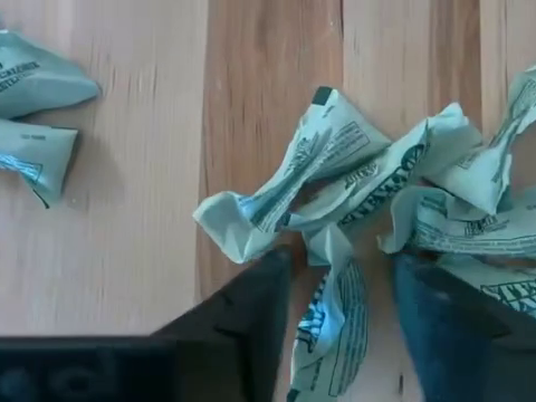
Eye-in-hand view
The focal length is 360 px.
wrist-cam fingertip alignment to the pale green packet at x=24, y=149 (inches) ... left by 3.4 and up by 1.5
